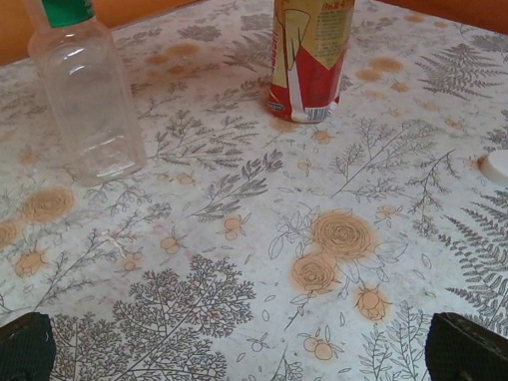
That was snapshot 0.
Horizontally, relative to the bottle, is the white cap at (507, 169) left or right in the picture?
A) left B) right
B
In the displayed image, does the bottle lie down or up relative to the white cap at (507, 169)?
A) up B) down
A
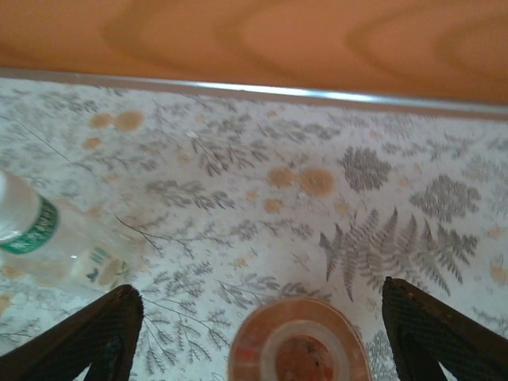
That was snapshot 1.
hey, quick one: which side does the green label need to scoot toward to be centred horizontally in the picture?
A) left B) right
B
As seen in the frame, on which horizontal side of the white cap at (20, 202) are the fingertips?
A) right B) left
A
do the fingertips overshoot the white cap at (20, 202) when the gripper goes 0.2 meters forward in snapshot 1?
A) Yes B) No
A
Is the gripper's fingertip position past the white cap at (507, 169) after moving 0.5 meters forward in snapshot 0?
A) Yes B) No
A
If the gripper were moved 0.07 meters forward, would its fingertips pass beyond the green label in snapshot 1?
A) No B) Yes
A
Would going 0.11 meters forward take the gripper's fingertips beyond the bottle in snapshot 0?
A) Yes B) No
B
